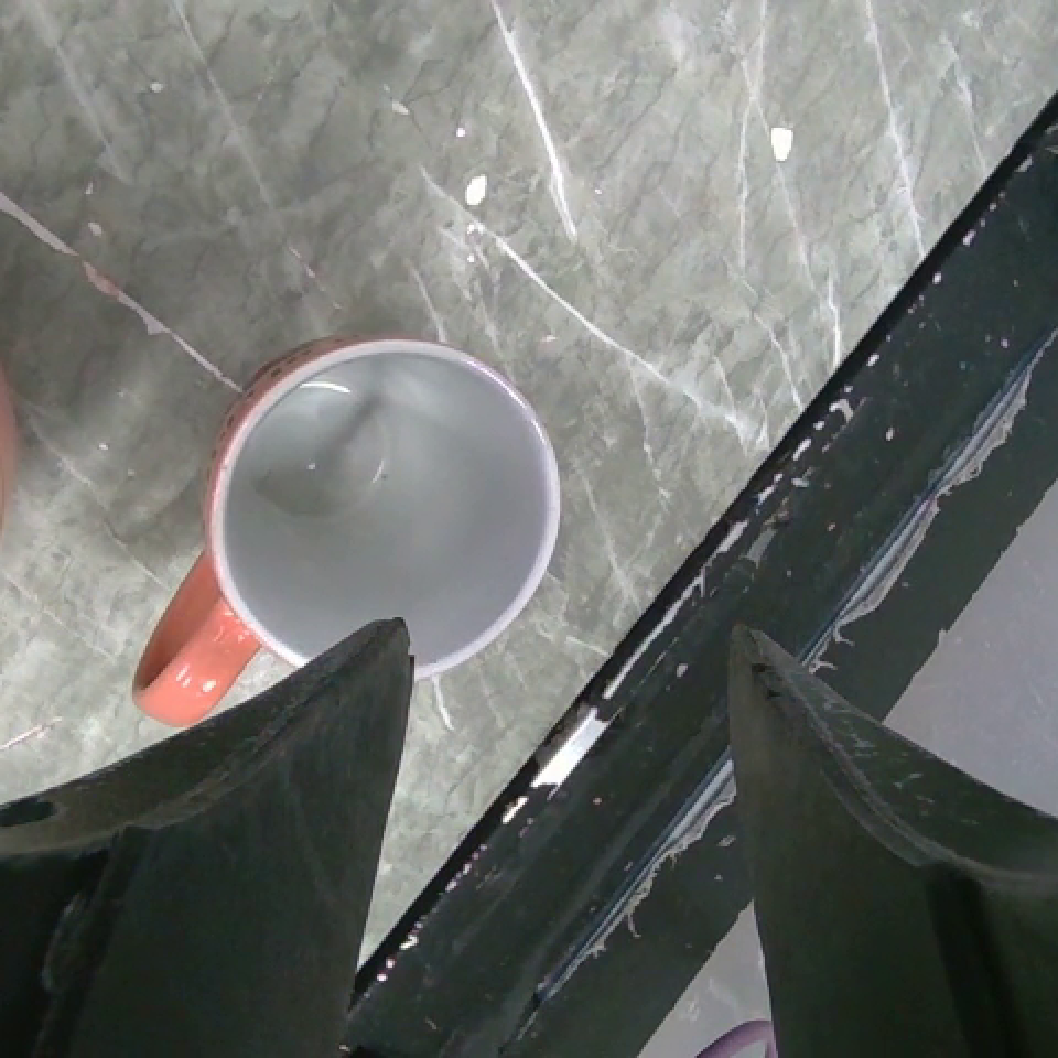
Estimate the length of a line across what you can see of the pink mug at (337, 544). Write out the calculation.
Actual size ~ 6.6 cm
Endpoints: (208, 499), (522, 610)
Size in the image = sqrt((522 - 208)**2 + (610 - 499)**2) = 333 px
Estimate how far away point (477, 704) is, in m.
0.303
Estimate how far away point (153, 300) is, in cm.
23.4
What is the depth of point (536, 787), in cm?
32.0
